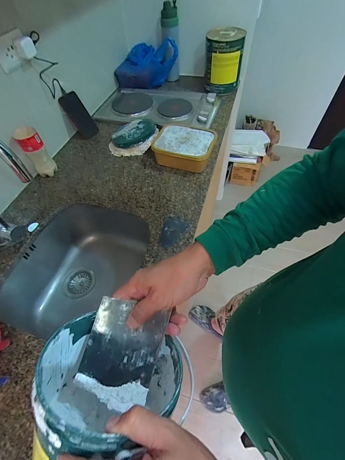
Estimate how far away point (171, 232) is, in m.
0.622
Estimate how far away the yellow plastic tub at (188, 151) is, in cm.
78.3
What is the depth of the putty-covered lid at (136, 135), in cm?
85.2
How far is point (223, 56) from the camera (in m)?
0.929
